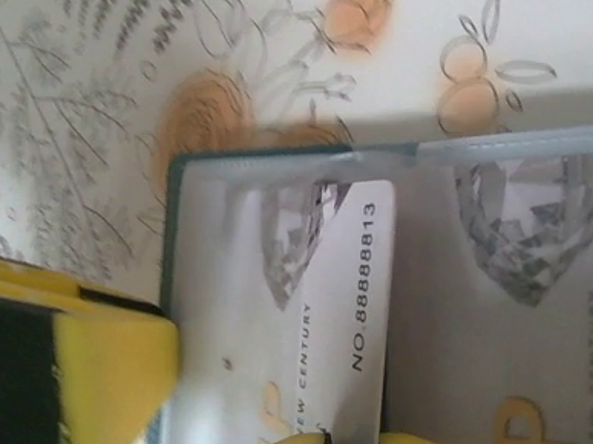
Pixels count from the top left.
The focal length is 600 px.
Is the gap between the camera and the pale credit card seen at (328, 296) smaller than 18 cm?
yep
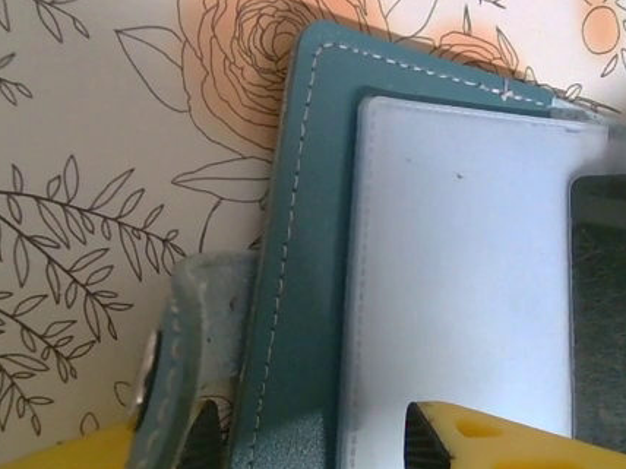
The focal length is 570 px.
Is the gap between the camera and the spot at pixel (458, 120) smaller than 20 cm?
yep
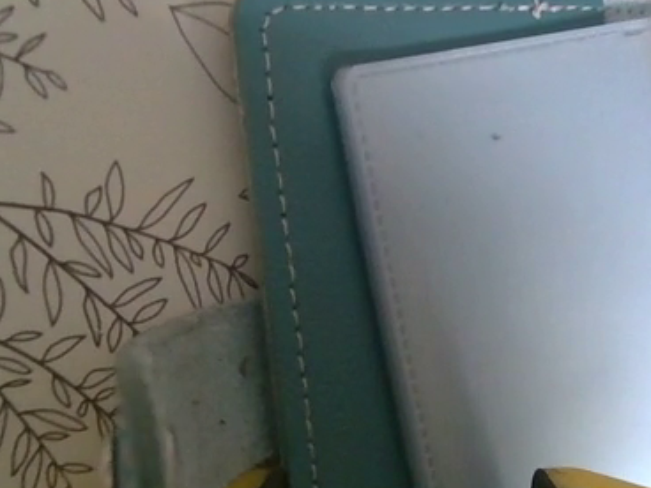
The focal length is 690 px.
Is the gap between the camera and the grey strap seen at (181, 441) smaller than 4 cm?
nope
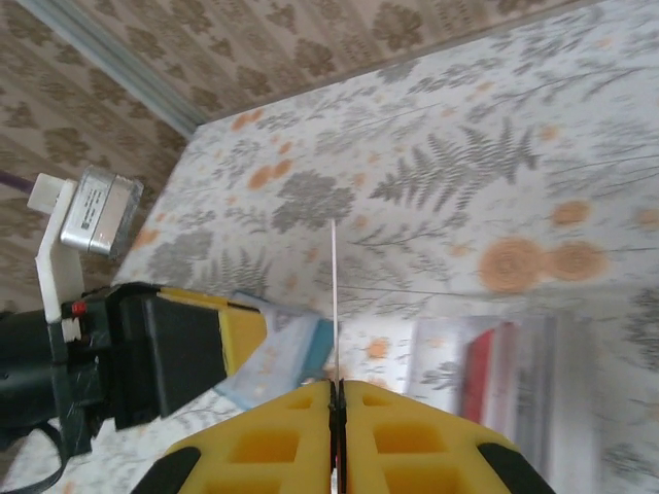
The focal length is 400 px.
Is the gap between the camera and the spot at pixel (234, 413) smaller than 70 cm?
yep
